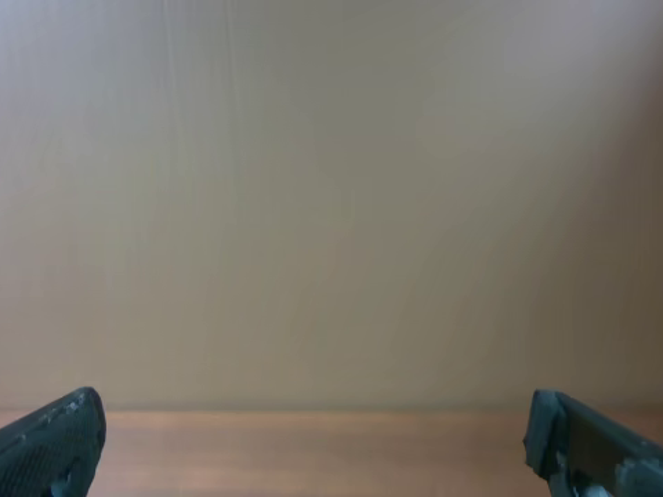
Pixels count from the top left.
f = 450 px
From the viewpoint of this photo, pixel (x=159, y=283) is 0.72 metres away.
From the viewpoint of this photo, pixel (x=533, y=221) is 0.63 metres away.
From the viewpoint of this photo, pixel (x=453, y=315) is 0.68 metres away.
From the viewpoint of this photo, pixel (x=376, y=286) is 0.68 metres away.
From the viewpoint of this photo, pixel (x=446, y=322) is 0.68 metres away.
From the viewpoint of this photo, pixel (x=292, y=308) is 0.70 metres away.
